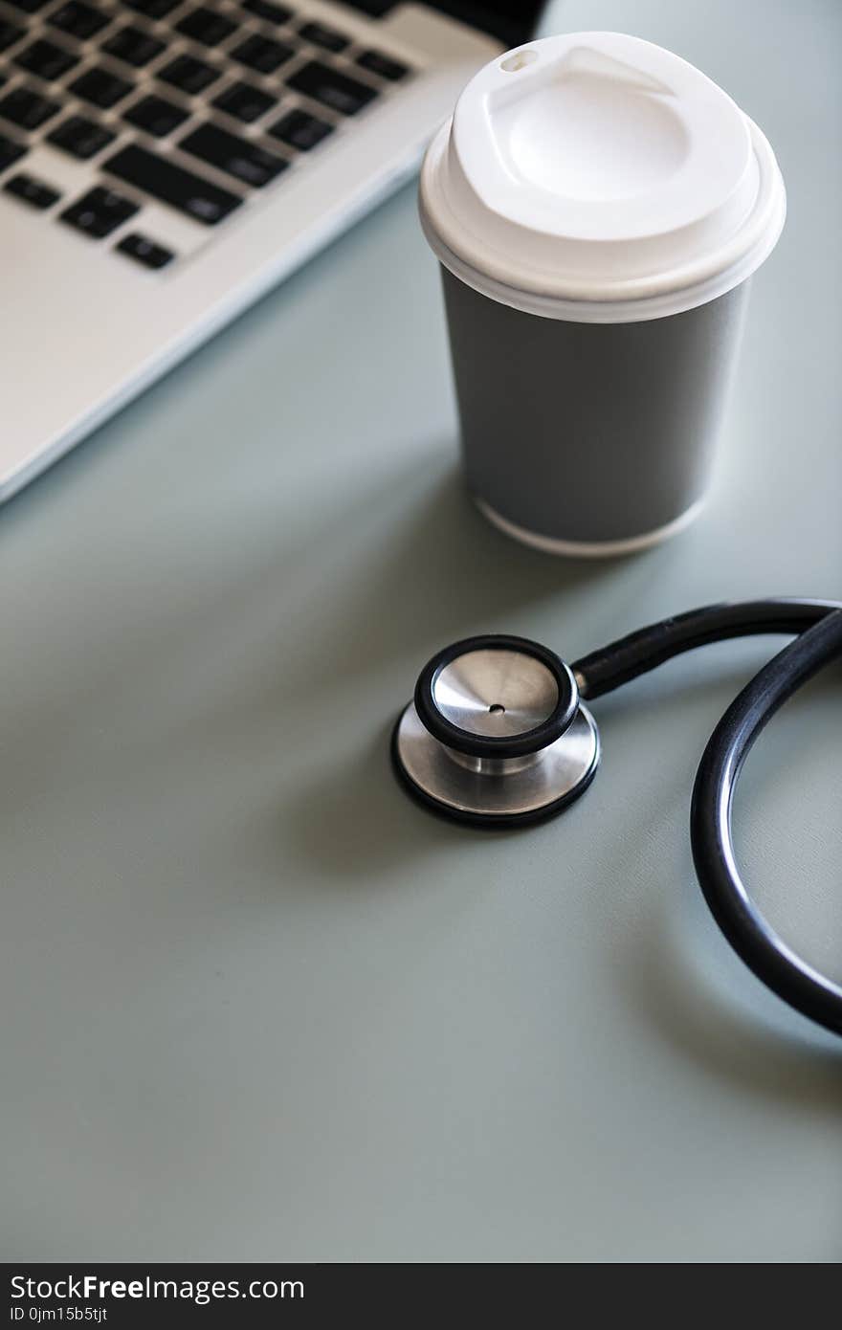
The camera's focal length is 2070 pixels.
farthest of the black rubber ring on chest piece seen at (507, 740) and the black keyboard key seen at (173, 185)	the black keyboard key
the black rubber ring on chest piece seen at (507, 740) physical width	1.4 inches
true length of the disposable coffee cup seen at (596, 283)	4.6 inches
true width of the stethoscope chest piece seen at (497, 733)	1.8 inches
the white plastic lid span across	3.1 inches
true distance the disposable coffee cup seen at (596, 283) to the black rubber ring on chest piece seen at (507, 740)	3.9 inches
